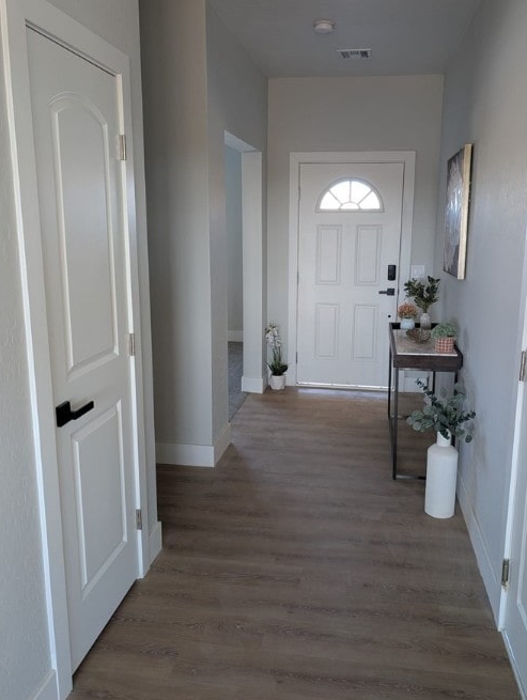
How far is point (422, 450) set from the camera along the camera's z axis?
12.6ft

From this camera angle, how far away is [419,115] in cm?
465

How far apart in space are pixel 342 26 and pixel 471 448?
2.62 m

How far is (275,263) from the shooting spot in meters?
5.15

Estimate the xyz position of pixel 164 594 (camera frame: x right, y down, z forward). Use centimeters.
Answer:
(-42, 102, 237)

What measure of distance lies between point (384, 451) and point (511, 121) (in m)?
2.29

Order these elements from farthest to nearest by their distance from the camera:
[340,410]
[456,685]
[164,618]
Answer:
[340,410], [164,618], [456,685]

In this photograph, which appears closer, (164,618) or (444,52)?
(164,618)

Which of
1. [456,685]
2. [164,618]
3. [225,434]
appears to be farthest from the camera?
[225,434]

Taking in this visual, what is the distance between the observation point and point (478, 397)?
106 inches

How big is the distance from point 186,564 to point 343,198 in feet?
11.4

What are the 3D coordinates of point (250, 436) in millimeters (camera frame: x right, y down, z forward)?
(-92, 630, 4091)

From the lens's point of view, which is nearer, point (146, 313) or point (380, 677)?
point (380, 677)

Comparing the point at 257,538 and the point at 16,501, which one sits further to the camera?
the point at 257,538

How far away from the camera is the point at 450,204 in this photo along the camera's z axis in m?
3.64

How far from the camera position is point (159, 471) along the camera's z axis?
3.52 meters

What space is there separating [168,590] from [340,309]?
10.6ft

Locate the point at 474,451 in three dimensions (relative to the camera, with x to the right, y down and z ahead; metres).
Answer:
(1.05, 0.51, 2.77)

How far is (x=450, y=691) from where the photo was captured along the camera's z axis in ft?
6.09

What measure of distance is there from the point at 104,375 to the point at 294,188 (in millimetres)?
3391

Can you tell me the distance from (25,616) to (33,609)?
4 cm

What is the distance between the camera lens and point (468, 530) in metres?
2.79

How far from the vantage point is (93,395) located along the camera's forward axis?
1993mm
